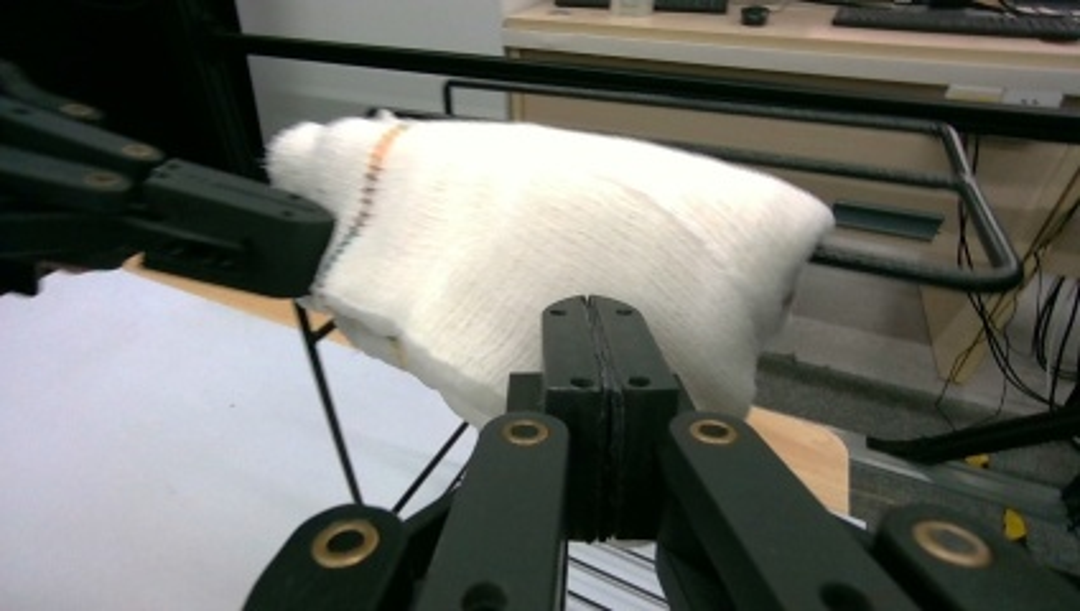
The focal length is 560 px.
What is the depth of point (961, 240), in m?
1.154
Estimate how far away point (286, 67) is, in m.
1.648
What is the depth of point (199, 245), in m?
0.127
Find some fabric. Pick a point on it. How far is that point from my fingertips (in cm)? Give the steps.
Where the fingertips would meet: at (582, 337), depth ~ 11.2 cm
Fabric: at (561, 240), depth ~ 12.5 cm
Forward = object depth - fingertip depth = 12.5 - 11.2 = 1.3 cm
Right of the fingertips ~ -0.4 cm
Down from the fingertips ~ -2.1 cm
Total distance = sqrt(forward**2 + right**2 + down**2) = sqrt(1.3**2 + (-0.4)**2 + (-2.1)**2) = 2.5 cm
